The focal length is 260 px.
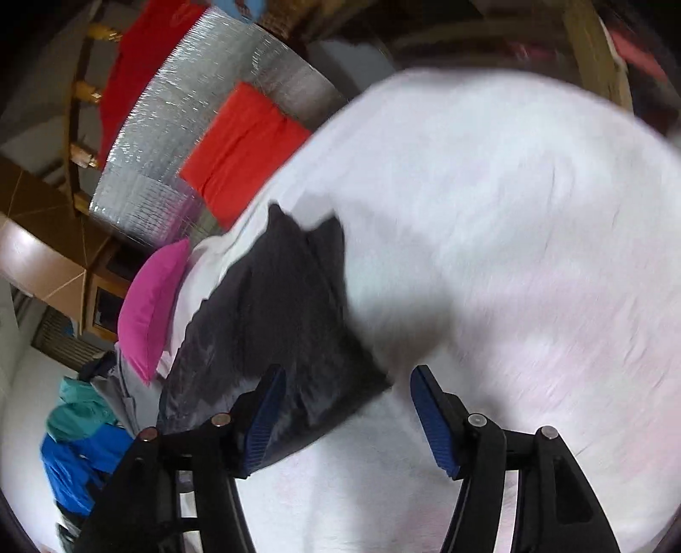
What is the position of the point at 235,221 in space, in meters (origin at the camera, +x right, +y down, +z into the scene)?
(-0.321, -0.225, 0.692)

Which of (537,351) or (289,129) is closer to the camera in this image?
(537,351)

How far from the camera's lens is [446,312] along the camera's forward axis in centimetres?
16.5

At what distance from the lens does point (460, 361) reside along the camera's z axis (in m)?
0.146

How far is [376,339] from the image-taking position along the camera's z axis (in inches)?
7.65

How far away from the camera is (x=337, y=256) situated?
0.255 meters

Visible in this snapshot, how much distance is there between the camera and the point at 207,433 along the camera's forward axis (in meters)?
0.067

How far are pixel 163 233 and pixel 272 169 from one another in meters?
0.605

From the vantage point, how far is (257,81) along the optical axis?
0.559 meters

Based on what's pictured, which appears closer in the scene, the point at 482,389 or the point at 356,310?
the point at 482,389

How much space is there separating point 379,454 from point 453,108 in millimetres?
372

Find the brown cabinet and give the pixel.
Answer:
(46,259)

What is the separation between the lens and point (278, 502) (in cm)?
20.9

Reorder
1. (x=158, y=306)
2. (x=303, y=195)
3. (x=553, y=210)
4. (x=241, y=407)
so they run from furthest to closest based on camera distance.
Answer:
(x=158, y=306) → (x=303, y=195) → (x=553, y=210) → (x=241, y=407)

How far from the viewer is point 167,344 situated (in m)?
0.616

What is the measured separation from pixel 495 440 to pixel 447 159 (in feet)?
0.782

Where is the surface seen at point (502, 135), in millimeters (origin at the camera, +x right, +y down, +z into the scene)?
(149, -156, 180)

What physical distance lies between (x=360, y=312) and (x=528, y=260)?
0.136m
